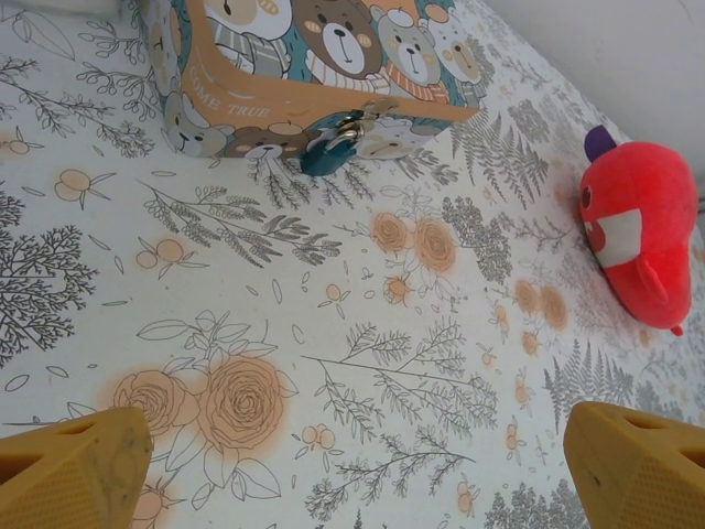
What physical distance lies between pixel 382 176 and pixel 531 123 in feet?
0.812

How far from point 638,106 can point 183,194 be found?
2.242ft

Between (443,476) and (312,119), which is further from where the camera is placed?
(443,476)

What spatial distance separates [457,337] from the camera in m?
0.296

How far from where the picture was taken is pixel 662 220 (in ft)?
1.248

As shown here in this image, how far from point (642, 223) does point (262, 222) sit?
13.47 inches

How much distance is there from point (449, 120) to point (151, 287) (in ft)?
0.623

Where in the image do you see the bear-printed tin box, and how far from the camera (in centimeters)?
(308, 56), 18.3 centimeters

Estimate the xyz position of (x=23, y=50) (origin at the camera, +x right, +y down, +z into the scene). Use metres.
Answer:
(-0.140, -0.093, 0.186)

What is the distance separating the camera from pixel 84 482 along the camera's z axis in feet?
0.242

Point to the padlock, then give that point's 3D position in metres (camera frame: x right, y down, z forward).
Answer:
(331, 151), at (-0.009, -0.063, 0.243)

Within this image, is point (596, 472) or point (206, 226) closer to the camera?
point (596, 472)

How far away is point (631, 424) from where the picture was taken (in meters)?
0.078

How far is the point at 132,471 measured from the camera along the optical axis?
0.089 meters

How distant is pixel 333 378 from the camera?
0.757 feet

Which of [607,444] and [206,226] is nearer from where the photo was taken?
[607,444]

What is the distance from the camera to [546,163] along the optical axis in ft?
1.476

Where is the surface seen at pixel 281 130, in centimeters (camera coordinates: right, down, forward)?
(-3.3, -6.7, 21.7)

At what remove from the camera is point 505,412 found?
0.303 m
